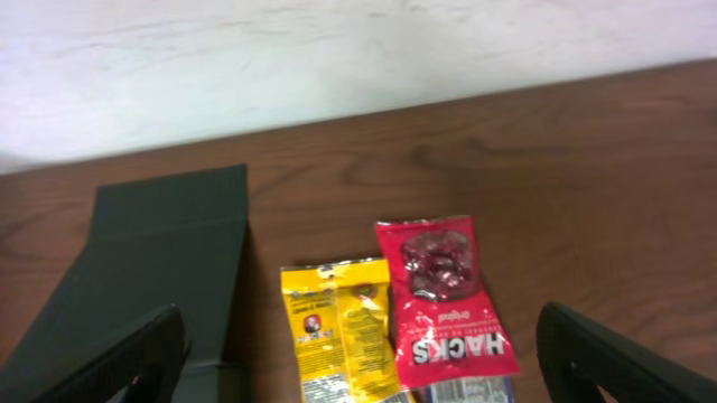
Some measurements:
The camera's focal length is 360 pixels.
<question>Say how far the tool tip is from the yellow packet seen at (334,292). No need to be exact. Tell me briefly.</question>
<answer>Roughly 29 centimeters.</answer>
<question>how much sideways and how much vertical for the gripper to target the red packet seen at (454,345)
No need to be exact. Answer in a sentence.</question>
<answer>Translate 9 centimeters right and 20 centimeters down.</answer>
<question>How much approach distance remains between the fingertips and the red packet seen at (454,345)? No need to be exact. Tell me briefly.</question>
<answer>19 centimeters in the pointing direction.</answer>
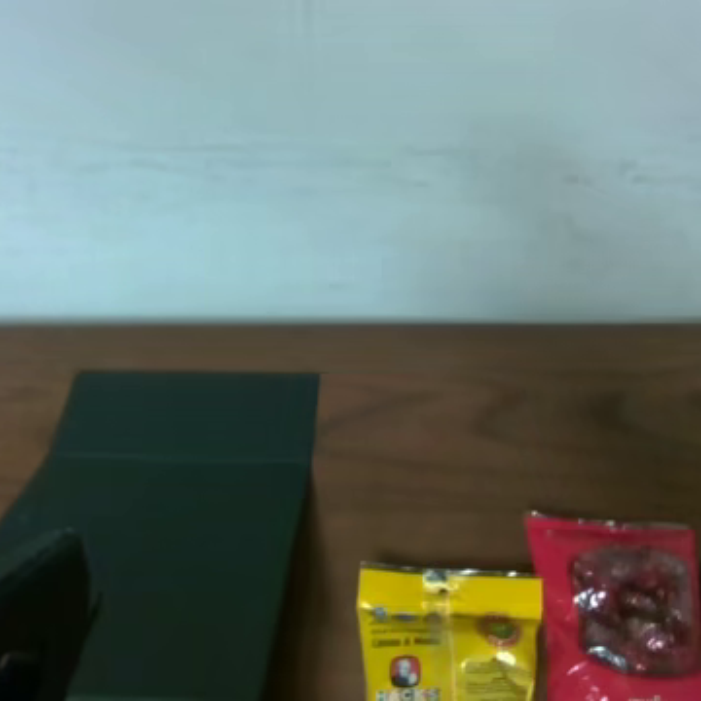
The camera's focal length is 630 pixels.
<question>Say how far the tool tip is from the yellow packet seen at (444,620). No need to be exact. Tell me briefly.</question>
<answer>Roughly 31 centimeters.</answer>
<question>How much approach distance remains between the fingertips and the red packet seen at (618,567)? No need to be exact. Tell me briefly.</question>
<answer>23 centimeters in the pointing direction.</answer>
